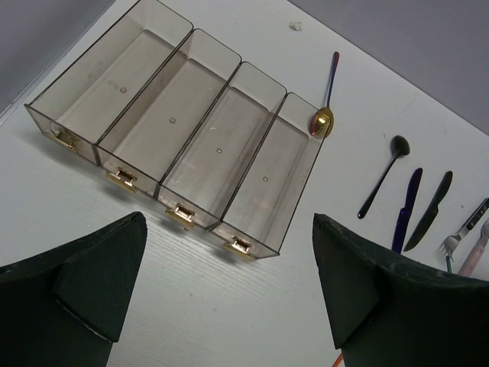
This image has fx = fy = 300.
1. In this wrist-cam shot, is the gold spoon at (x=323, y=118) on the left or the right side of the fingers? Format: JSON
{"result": "right"}
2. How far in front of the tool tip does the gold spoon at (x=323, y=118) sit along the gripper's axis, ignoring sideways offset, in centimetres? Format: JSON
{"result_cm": 30.3}
